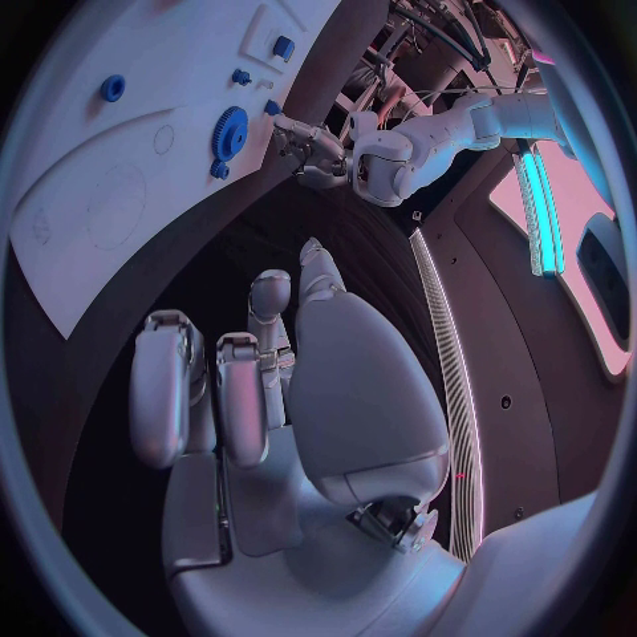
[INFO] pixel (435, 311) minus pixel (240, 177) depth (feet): 4.2
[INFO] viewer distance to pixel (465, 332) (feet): 3.8
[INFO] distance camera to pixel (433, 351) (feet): 4.4
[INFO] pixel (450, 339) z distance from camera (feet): 4.2
